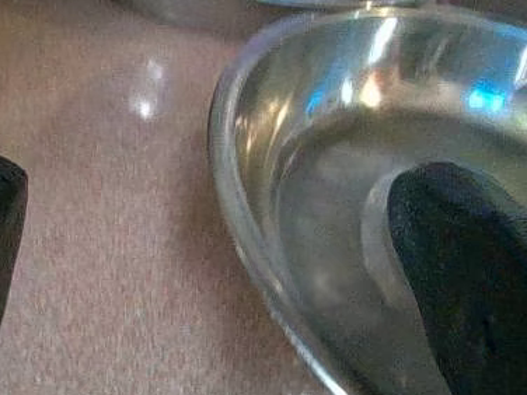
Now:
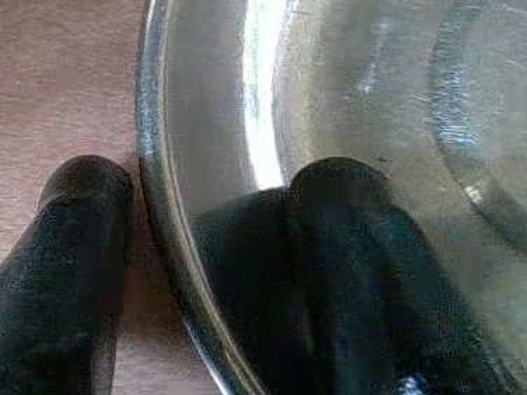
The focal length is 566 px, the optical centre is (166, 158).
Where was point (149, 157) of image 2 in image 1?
moved
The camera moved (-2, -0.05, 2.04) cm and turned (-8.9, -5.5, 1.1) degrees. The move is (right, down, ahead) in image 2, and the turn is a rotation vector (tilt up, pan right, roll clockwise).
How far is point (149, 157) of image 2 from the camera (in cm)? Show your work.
In image 1: it moved, so can't triangulate
Depth ≈ 10.0 cm
